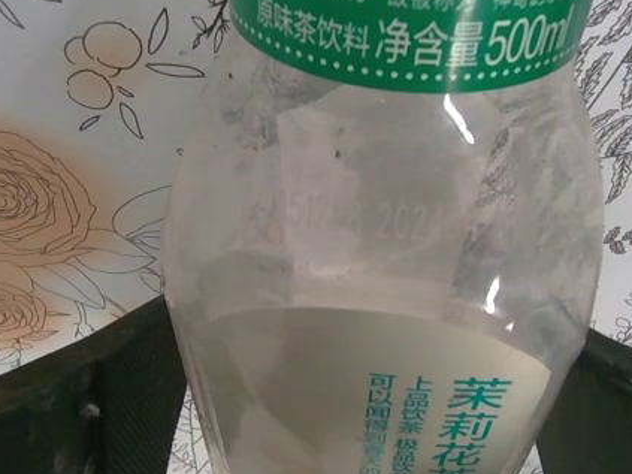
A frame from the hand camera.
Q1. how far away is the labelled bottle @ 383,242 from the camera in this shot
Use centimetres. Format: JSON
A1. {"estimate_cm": 6.3}

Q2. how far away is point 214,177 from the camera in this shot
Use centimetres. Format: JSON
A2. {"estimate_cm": 7.3}

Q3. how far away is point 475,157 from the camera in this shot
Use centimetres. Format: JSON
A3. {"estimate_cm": 6.1}

